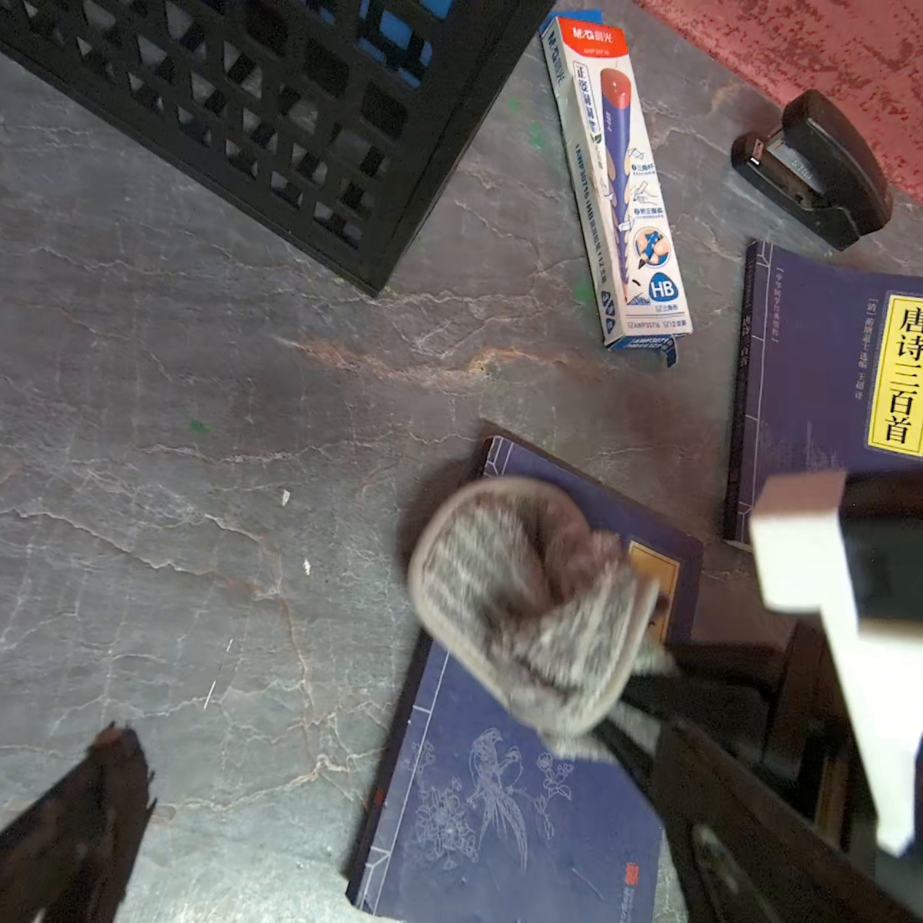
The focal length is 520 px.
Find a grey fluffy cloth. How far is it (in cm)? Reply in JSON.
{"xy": [528, 591], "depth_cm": 21.5}
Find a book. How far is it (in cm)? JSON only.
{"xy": [851, 363], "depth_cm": 32.1}
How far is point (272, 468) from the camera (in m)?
0.22
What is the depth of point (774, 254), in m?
0.33
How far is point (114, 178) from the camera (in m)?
0.22
